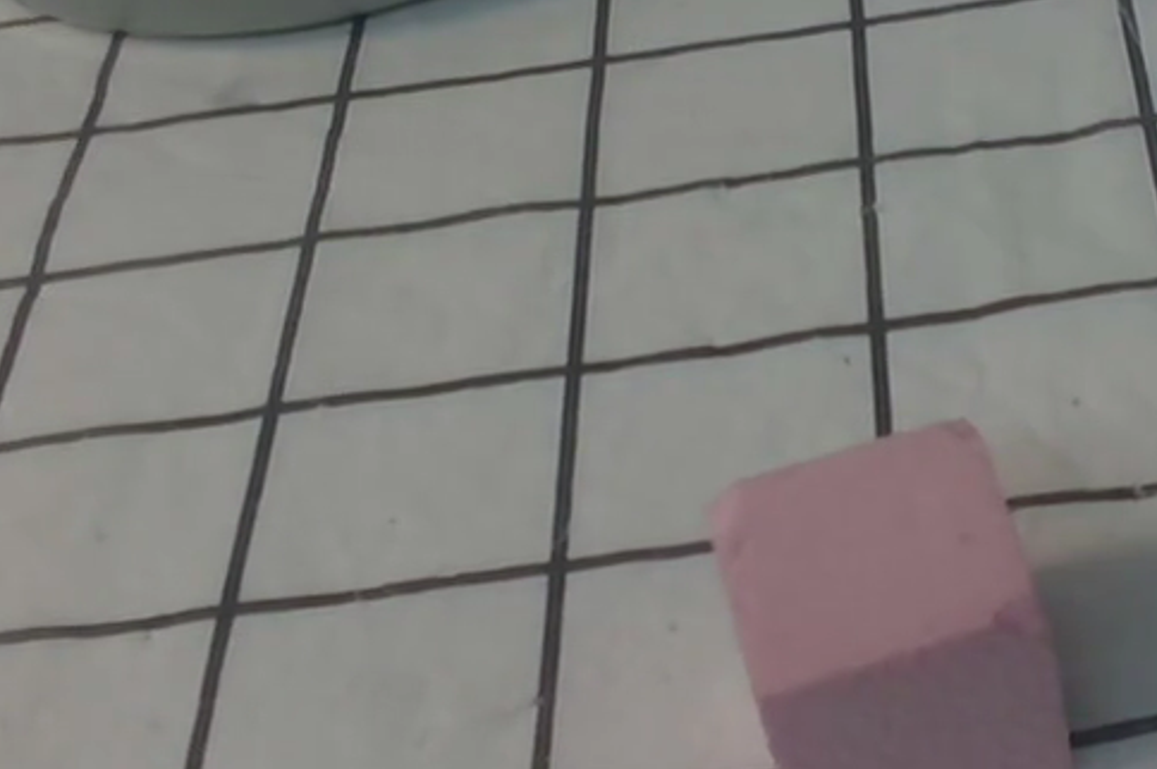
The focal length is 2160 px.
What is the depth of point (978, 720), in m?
0.26
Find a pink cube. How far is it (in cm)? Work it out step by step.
Position in the image: (866, 545)
Edge pixels: (752, 679), (1036, 595)
Span in the image = sqrt((1036 - 752)^2 + (679 - 595)^2) = 296 px
Actual span: about 3.4 cm
Depth = focal length * actual span / span in the image = 2160 * 3.4 / 296 = 24.8 cm
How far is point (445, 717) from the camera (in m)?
0.29
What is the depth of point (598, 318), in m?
0.35
